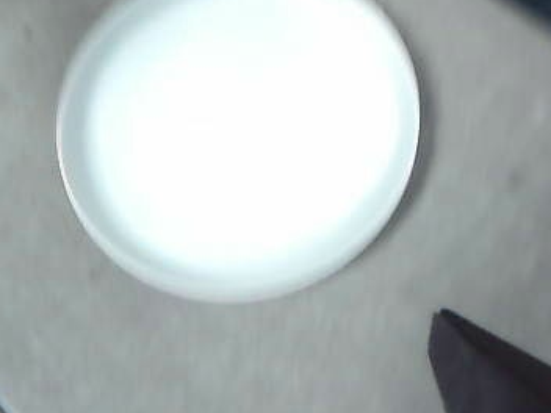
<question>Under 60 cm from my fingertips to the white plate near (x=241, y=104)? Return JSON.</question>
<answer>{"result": true}</answer>
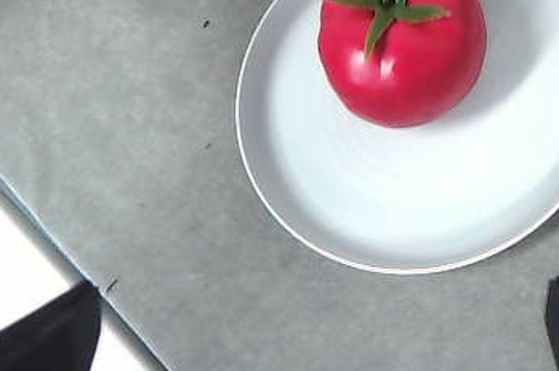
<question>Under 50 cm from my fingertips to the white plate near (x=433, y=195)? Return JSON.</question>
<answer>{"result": true}</answer>
